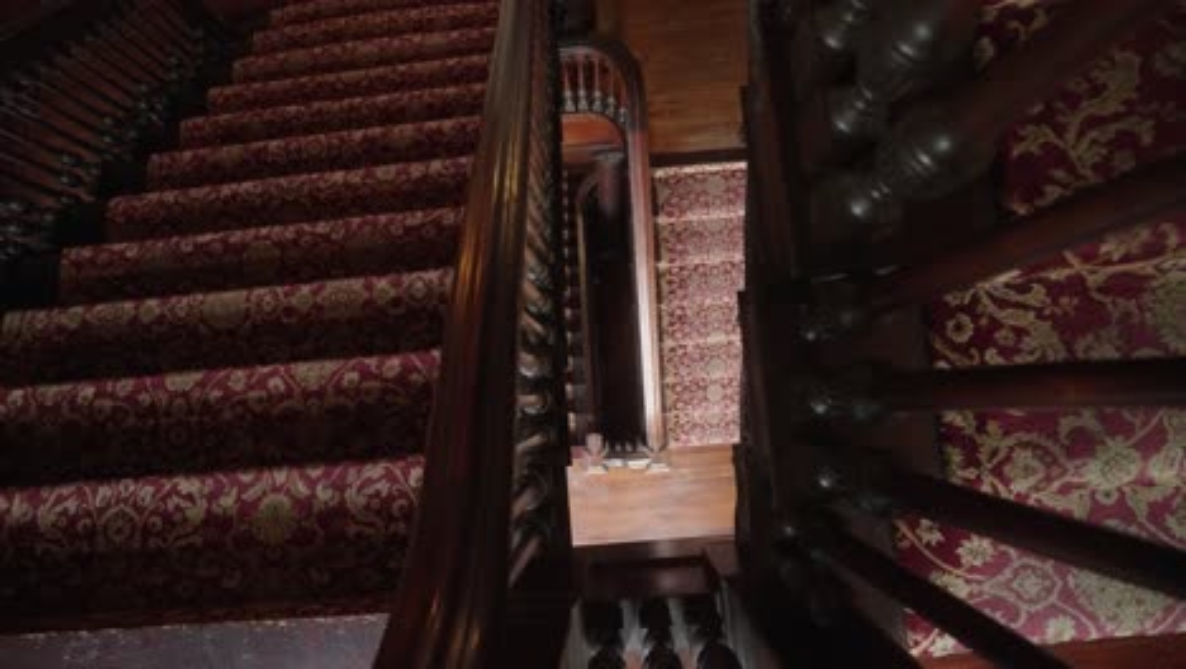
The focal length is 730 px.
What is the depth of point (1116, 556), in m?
1.092
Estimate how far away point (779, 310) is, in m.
1.581
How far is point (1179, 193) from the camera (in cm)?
105.1
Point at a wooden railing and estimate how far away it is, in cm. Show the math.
Position in the image: (627, 107)
Edges: (601, 41), (662, 447)
Size in the image = √((662 - 601)² + (447 - 41)²) = 411 px
Real size ≈ 216.0 cm
Depth = focal length × real size / size in the image = 730 × 216.0 / 411 = 383.6 cm
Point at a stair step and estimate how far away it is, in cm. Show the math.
Position in the image: (262, 254)
Edges: (59, 280), (454, 234)
Size in the image = √((454 - 59)² + (280 - 234)²) = 398 px
Real size ≈ 116.1 cm
Depth = focal length × real size / size in the image = 730 × 116.1 / 398 = 212.9 cm
